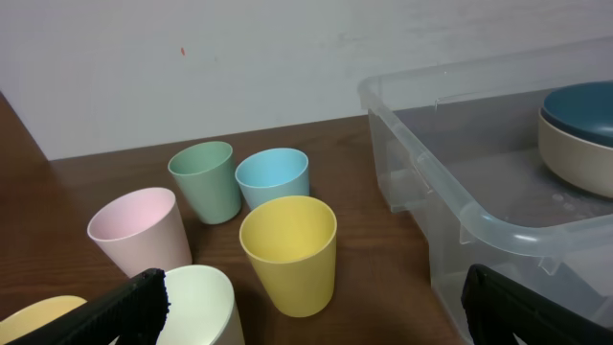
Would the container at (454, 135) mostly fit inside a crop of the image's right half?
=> yes
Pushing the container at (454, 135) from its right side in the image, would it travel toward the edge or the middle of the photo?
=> the middle
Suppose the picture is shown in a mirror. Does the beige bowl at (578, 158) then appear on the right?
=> no
